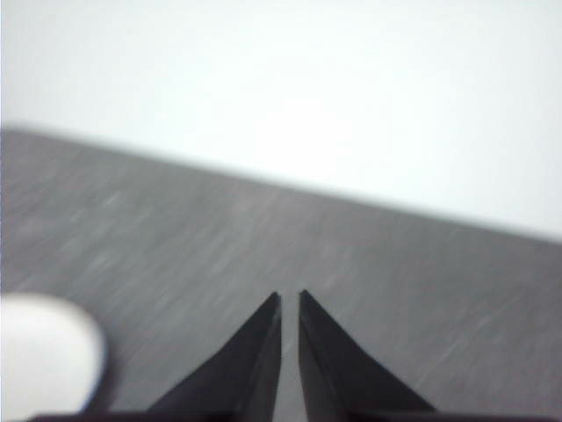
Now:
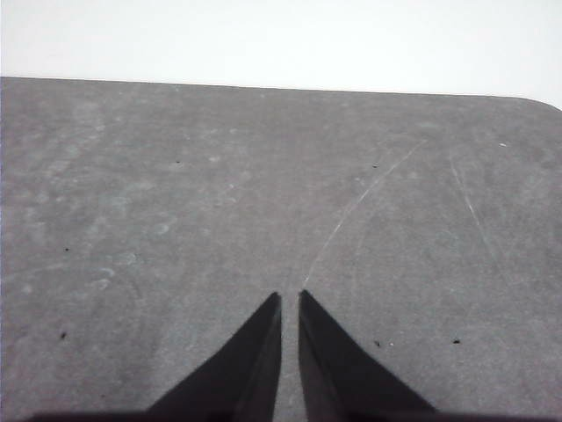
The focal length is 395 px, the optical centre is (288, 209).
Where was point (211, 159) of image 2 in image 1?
[328, 279]
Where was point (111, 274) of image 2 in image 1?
hidden
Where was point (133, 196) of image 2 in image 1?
hidden
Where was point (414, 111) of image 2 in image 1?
[517, 255]
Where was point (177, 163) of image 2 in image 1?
[303, 278]
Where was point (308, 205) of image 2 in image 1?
[401, 347]
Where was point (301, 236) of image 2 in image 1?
hidden
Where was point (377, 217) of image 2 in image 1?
[458, 375]
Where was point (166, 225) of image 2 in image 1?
[290, 341]
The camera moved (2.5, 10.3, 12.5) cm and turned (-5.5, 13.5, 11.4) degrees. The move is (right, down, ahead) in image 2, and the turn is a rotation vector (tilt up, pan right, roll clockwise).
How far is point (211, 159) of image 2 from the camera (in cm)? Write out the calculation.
In image 1: (328, 279)
Lens distortion: small
With the camera's turn undone = (328, 279) rotated by (5.5, -13.5, -11.4) degrees = (244, 241)
Shift in y = 241 - 159 = 82 px
Pixels from centre = 241 - 209 = 32 px
Depth = (focal length * move down - pixels from centre * move ahead) / shift = (395 * 10.3 - 32 * 12.5) / 82 = (4068.5 - 400) / 82 = 3668.5 / 82 = 44.7 cm
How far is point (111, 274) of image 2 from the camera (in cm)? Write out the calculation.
In image 1: hidden, so can't triangulate
Estimated depth ≈ 29.2 cm
